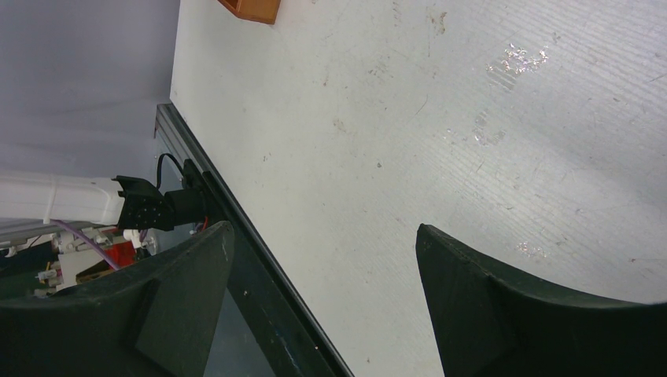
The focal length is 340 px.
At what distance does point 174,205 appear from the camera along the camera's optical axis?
57.3 centimetres

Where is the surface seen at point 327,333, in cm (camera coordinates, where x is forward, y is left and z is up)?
(41.2, 0.4, -17.6)

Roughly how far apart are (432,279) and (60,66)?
756 mm

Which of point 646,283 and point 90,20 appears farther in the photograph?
point 90,20

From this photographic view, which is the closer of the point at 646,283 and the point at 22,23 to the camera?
the point at 646,283

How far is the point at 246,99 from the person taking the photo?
0.482 metres

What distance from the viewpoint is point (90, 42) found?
24.01 inches

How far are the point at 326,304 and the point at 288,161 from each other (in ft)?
0.590

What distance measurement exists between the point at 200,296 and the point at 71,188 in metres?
0.470

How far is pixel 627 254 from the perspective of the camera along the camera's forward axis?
19.3 centimetres

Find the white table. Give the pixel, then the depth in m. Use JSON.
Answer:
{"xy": [472, 118], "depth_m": 0.249}

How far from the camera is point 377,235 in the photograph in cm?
33.2

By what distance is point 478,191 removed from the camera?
0.828 feet

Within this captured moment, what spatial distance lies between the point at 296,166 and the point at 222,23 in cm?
26.8

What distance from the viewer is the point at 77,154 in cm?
72.2

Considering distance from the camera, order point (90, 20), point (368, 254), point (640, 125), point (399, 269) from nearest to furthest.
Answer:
1. point (640, 125)
2. point (399, 269)
3. point (368, 254)
4. point (90, 20)

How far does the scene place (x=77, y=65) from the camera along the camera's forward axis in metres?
0.621

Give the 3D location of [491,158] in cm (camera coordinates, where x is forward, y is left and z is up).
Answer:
(24.2, -11.5, 2.1)
